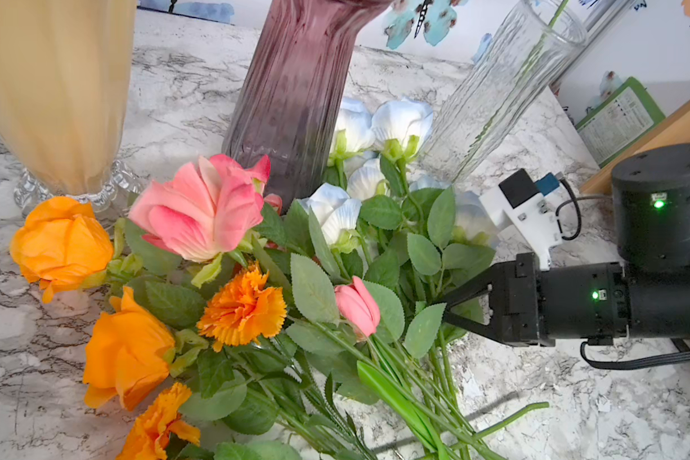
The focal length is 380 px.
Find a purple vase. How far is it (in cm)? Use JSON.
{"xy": [330, 3], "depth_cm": 22.4}
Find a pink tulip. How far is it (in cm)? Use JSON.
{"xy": [356, 303], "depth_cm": 26.9}
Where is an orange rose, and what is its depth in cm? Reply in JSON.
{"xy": [59, 249], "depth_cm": 26.0}
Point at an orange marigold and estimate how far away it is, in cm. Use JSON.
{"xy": [247, 308], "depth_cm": 25.3}
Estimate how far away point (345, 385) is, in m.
0.298
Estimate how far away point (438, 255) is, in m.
0.371
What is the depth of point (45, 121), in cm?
21.4
